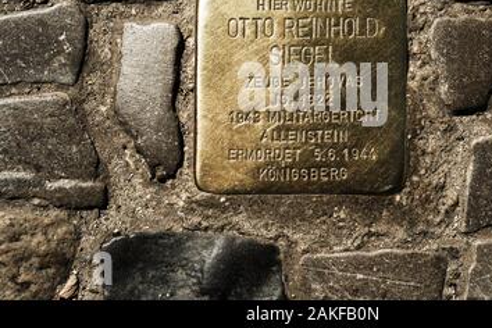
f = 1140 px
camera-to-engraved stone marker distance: 20.6 inches
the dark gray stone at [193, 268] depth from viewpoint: 20.6 inches
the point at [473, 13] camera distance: 20.8 inches
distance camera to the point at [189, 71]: 20.9 inches
